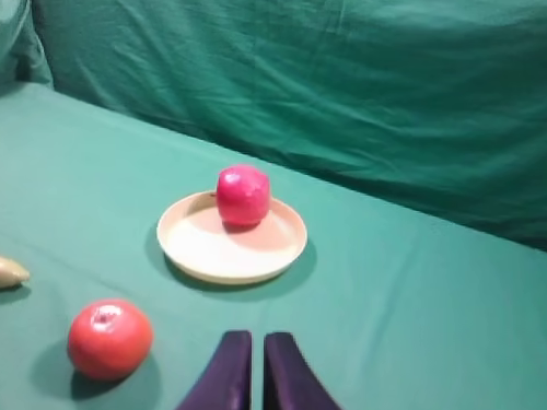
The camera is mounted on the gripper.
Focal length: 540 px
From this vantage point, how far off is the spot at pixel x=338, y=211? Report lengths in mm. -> 750 mm.
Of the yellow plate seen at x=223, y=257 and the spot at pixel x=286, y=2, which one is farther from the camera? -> The spot at pixel x=286, y=2.
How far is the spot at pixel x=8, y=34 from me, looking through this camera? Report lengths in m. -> 0.956 m.
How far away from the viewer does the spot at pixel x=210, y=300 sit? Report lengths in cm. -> 58.7 cm.
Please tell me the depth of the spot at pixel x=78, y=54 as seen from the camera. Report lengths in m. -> 0.975 m.
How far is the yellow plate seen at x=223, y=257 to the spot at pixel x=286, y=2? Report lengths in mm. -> 364 mm.
